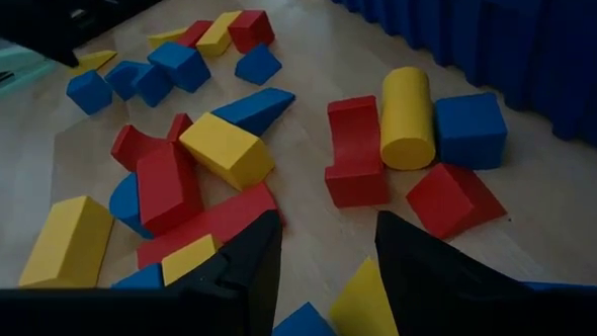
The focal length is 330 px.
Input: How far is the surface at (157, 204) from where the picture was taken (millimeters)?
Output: 198 millimeters
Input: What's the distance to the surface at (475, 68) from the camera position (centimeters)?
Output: 20.8 centimeters
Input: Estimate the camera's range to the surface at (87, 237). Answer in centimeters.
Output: 21.5 centimeters
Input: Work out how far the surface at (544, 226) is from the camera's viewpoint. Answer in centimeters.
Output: 15.7 centimeters
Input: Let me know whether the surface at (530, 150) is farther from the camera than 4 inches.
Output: yes
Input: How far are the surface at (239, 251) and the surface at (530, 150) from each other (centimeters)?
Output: 18.1 centimeters
